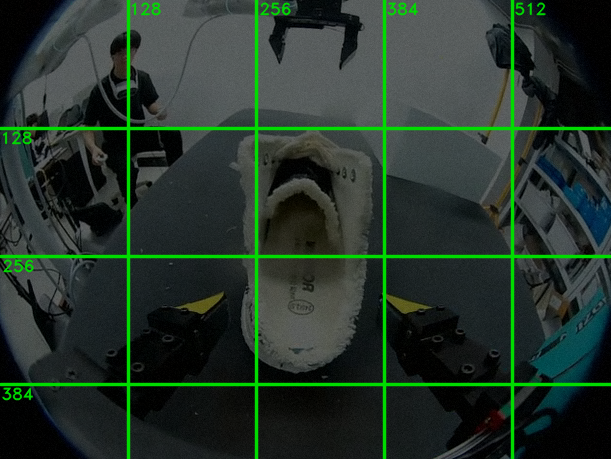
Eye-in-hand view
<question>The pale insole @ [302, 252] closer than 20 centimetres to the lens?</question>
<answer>Yes</answer>
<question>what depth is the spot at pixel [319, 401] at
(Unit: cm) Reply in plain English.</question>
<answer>10.1 centimetres or so.</answer>
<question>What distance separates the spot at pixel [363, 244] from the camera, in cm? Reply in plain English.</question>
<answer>The depth is 12.2 centimetres.</answer>
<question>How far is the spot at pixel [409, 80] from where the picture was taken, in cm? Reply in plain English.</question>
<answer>93.0 centimetres, roughly.</answer>
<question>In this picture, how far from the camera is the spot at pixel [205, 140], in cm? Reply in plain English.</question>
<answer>It's about 36.0 centimetres away.</answer>
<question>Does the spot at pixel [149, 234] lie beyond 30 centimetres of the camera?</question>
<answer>No</answer>
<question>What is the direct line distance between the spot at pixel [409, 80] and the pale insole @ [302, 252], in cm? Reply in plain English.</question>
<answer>Around 142.8 centimetres.</answer>
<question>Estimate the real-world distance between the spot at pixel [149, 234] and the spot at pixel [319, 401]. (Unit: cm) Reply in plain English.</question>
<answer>I get 22.0 centimetres.</answer>
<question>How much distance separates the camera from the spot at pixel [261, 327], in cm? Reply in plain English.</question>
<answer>It's 9.5 centimetres away.</answer>
